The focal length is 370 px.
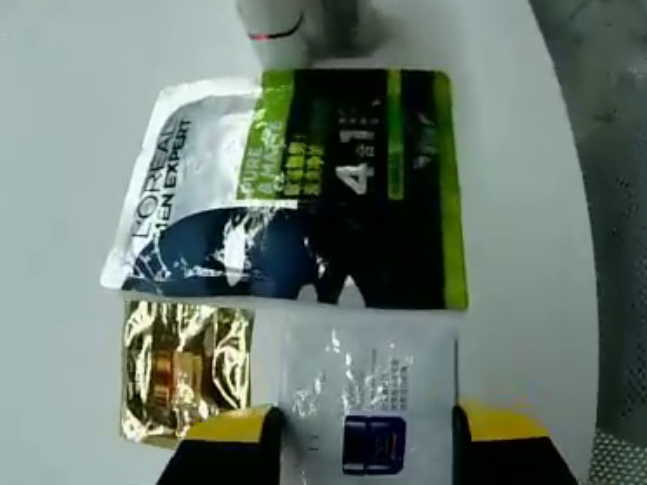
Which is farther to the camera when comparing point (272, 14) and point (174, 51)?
point (174, 51)

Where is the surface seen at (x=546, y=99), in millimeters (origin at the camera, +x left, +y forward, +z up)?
(-120, 163, 79)

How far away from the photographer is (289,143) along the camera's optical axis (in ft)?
0.537

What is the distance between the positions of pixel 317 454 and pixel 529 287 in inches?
4.22

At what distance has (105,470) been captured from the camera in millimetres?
129

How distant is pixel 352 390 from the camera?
12.6cm

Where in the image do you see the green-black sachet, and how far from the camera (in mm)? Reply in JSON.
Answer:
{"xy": [353, 192], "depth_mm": 153}

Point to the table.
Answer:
(7, 172)

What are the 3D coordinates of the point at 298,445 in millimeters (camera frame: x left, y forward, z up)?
(10, 119, -74)

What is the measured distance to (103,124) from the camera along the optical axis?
7.50 inches

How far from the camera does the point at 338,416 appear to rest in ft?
0.399

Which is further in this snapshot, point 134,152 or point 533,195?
point 134,152

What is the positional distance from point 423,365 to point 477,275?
0.043m

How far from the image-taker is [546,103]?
0.532ft

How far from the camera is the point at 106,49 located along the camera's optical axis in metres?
0.219

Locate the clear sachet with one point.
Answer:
[366, 405]

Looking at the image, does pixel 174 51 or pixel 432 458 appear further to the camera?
pixel 174 51

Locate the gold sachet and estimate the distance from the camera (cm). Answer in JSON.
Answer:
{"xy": [185, 371], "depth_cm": 14.0}

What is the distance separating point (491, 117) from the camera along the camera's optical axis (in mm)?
162

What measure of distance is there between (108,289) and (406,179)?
0.148 m

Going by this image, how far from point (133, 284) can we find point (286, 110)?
0.109 metres
